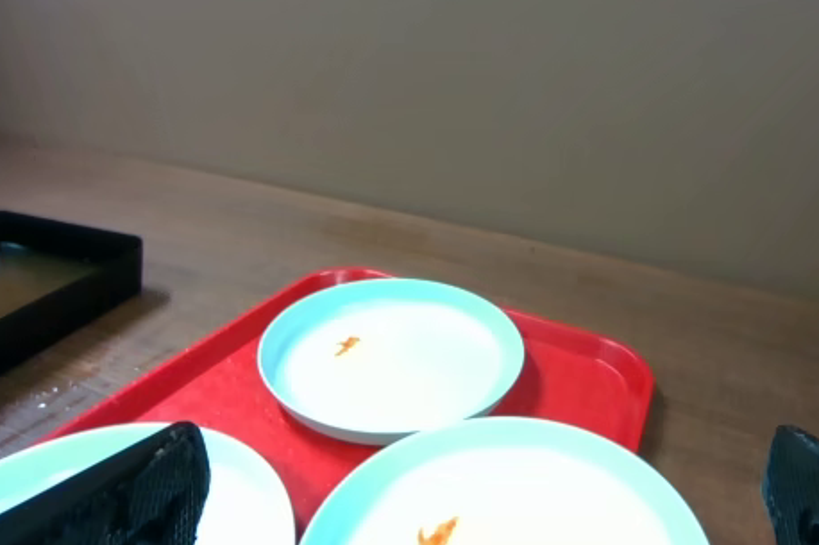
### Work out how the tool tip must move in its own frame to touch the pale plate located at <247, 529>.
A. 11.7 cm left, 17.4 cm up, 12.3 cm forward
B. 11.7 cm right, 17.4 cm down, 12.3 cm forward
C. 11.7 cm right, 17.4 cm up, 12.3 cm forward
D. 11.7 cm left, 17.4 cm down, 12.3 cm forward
D

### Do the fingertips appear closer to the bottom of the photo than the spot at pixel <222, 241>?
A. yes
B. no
A

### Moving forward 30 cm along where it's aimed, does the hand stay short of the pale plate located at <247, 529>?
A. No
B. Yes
A

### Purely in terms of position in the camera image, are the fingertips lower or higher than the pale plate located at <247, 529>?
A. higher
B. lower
A

